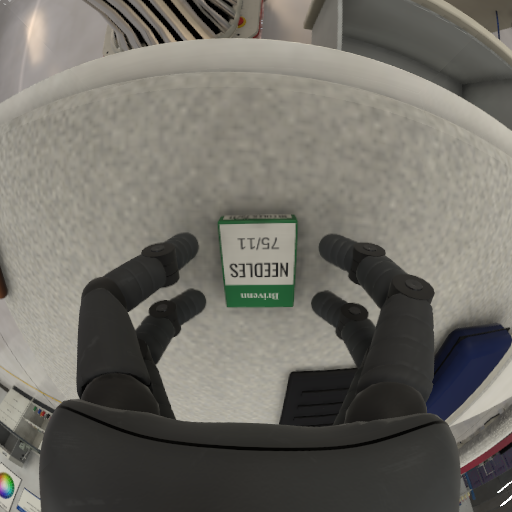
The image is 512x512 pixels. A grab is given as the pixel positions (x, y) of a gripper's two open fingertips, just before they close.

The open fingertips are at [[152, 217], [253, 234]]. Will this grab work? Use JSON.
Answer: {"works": false, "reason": "finger_hits_object"}

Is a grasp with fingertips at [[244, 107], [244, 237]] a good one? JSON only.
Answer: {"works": false, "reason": "finger_hits_object"}

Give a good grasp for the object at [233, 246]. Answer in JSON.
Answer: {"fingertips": [[205, 260], [311, 259]]}

